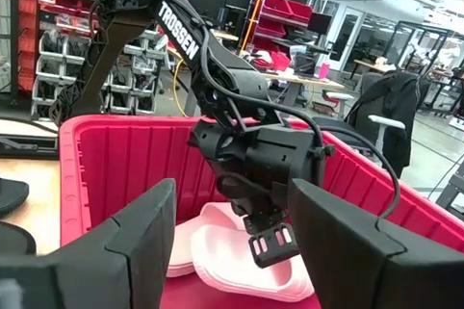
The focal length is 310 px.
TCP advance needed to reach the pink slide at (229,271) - 0.217m
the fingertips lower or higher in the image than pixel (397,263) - higher
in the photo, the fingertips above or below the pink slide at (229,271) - above
